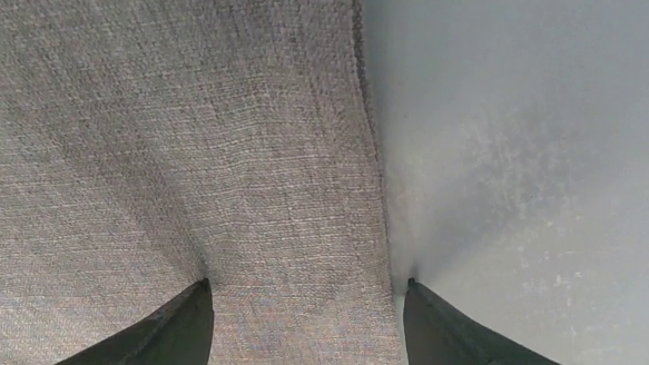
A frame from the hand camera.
- Left or right: which way must the jaws travel to line up with the cloth near column 106, row 132?
- Left.
- The cloth near column 106, row 132 — depth? Report lengths in cm.
- 11.6 centimeters.
